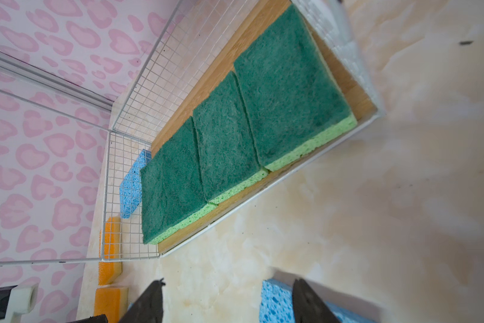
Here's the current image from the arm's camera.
Suppose the dark green sponge at (174, 203) was the goal and the gripper had been traveling to the left as the camera sees it. Has it stopped short or overshot? Answer in JSON.
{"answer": "stopped short"}
Suppose a lens blur is added that grows stronger with distance from the camera. Which of the blue sponge at (130, 186) or the dark green sponge at (174, 203) would be more blurred? Answer in JSON.
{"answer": "the blue sponge"}
Sweeping a ruler's edge top-to-bottom across the picture, which object does it meet first, the orange-topped sponge at (109, 268) or the dark green sponge at (174, 203)? Answer in JSON.
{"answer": "the dark green sponge"}
For which would a laser rangefinder at the camera measure a shorter light flight time: the dark green sponge at (174, 203) or the blue sponge at (130, 186)? Answer in JSON.
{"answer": "the dark green sponge"}
Which side of the dark green sponge at (174, 203) do I put my fingers on to slide it farther from the gripper, right or left, in the camera view? Answer in JSON.
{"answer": "right"}
Scanning upward from the bottom edge of the image, which of the blue sponge at (130, 186) or the orange-topped sponge at (109, 268) do you hit last? Answer in JSON.
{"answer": "the blue sponge"}
